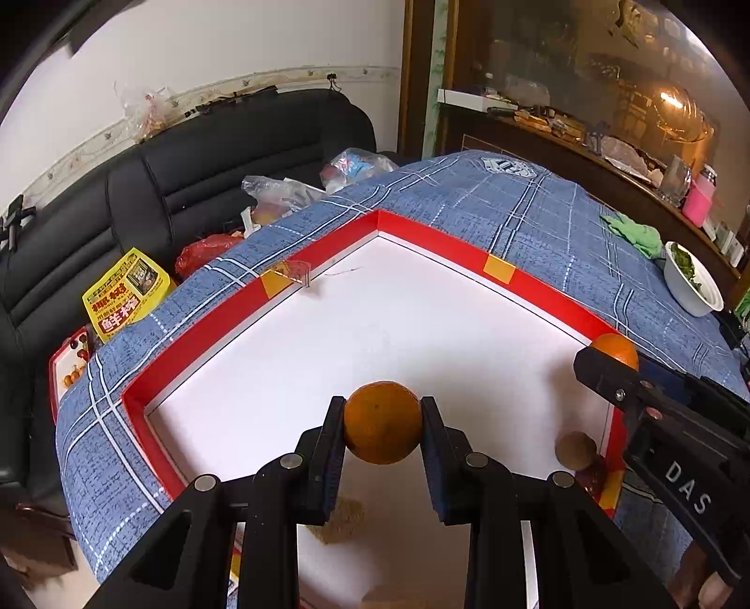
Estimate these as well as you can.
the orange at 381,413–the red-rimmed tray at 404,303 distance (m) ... 0.12
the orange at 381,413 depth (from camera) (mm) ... 103
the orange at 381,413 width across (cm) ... 3
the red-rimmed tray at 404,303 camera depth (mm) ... 213
